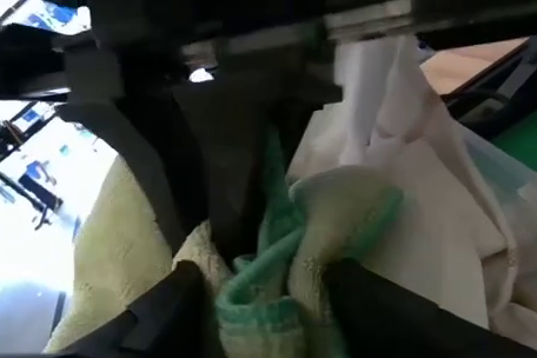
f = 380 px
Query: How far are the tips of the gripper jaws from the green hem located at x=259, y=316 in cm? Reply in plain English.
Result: I'd put it at 2.3 cm.
